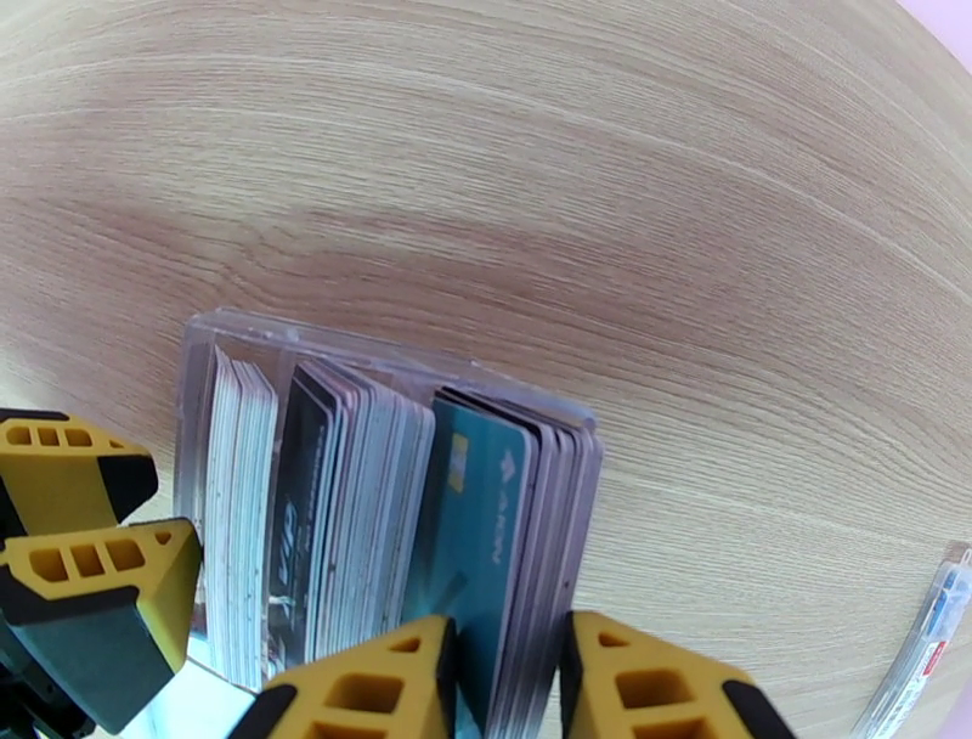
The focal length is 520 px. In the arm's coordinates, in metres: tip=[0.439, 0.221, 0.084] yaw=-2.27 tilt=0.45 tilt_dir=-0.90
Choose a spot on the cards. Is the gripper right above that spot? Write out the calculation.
Cards: pixel (547, 523)
Going straight down, the gripper lands at: (514, 635)
Offset right in the image ≈ 0.005 m
Offset up in the image ≈ 0.025 m
Image right, in the arm's axes = (cos(yaw), sin(yaw)) = (cos(-2.27), sin(-2.27)) = (-0.644, -0.765)
Image up, in the arm's axes = (-sin(yaw), cos(yaw)) = (0.765, -0.644)
Move = offset right × image right + offset up × image up = 0.005 × (-0.644, -0.765) + 0.025 × (0.765, -0.644) = (0.016, -0.020) m
Goal = tip + move = (0.439, 0.221) + (0.016, -0.020) = (0.455, 0.201) m
Distance to move = √(0.016² + (-0.020)²) = 0.026 m
Lined up (within 0.02 m)? 0.026 ≥ 0.02, so no
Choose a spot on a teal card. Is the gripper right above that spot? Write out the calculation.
Teal card: pixel (480, 536)
Going straight down, the gripper lands at: (514, 635)
Offset right in the image ≈ -0.006 m
Offset up in the image ≈ 0.021 m
Image right, in the arm's axes = (cos(yaw), sin(yaw)) = (cos(-2.27), sin(-2.27)) = (-0.644, -0.765)
Image up, in the arm's axes = (-sin(yaw), cos(yaw)) = (0.765, -0.644)
Move = offset right × image right + offset up × image up = -0.006 × (-0.644, -0.765) + 0.021 × (0.765, -0.644) = (0.020, -0.009) m
Goal = tip + move = (0.439, 0.221) + (0.020, -0.009) = (0.459, 0.212) m
Distance to move = √(0.020² + (-0.009)²) = 0.022 m
Lined up (within 0.02 m)? 0.022 ≥ 0.02, so no
